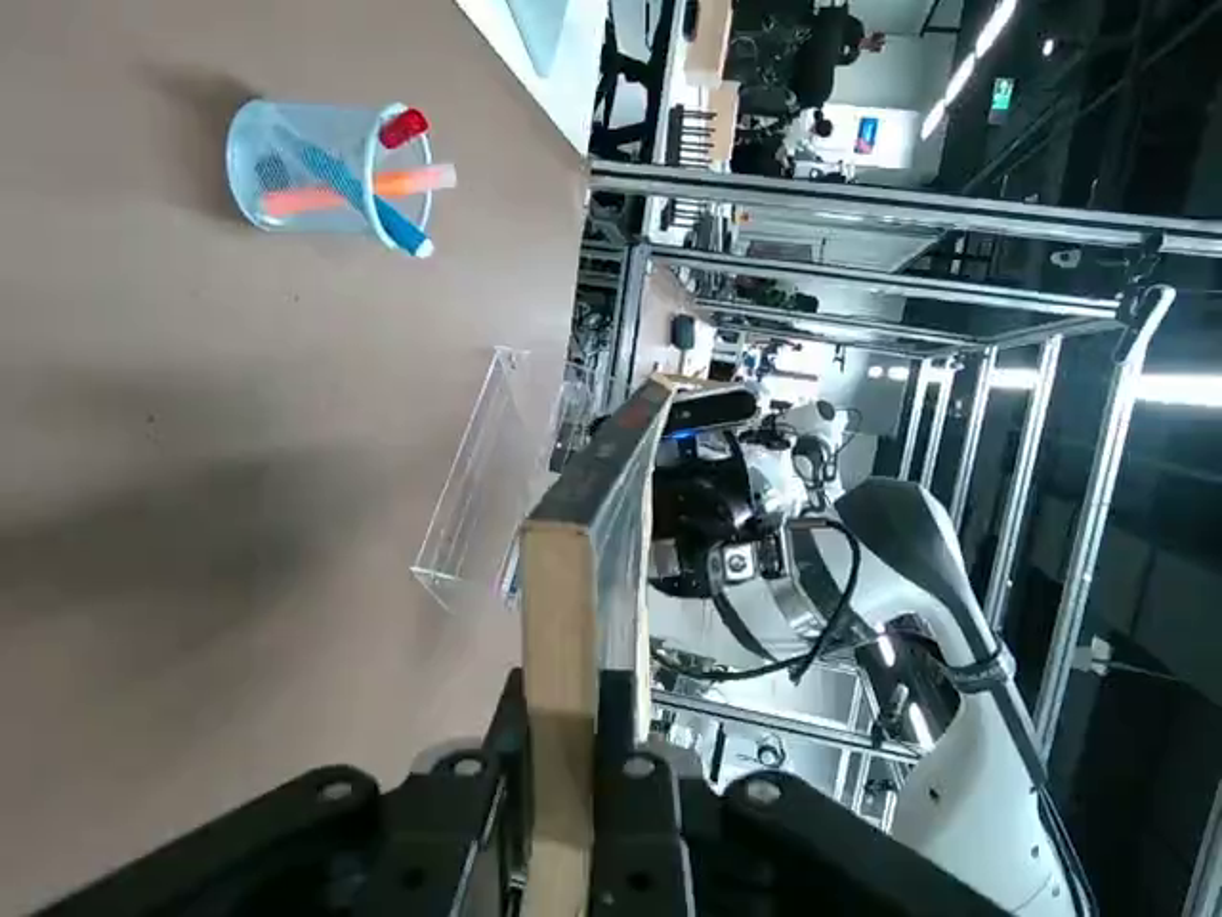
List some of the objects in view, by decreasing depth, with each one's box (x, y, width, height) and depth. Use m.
clear acrylic box: [411, 348, 183, 263]; 1.061 m
orange marker: [260, 164, 196, 56]; 0.488 m
clear blue plastic cup: [225, 99, 207, 157]; 0.475 m
blue marker: [275, 126, 158, 132]; 0.464 m
red marker: [378, 109, 52, 40]; 0.432 m

